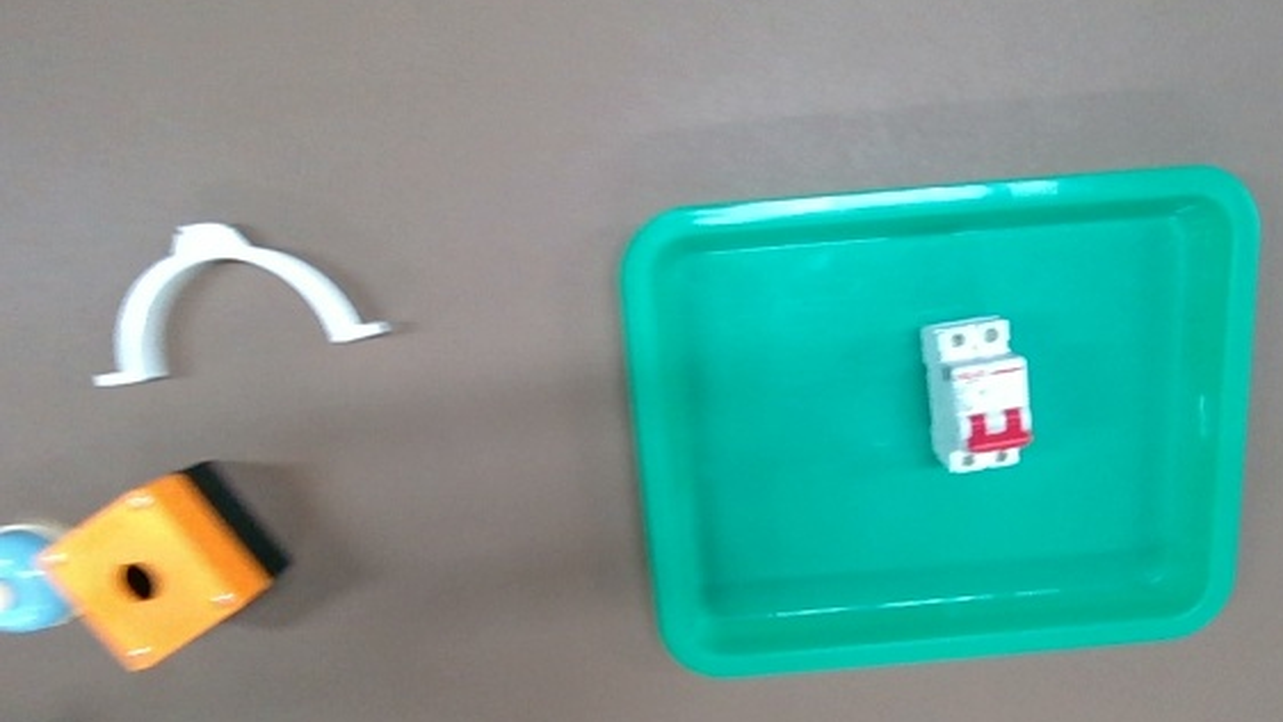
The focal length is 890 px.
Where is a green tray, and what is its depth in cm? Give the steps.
Pixel: (813, 535)
Edges: (637, 448), (1244, 398)
Apparent size = √((1244 − 637)² + (448 − 398)²) = 609 px
Actual size ≈ 33.1 cm
Distance from the camera = focal length × actual size ÷ apparent size = 890 × 33.1 ÷ 609 = 48.4 cm
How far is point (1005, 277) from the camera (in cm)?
48.2
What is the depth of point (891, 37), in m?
0.446
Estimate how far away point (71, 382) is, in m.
0.490
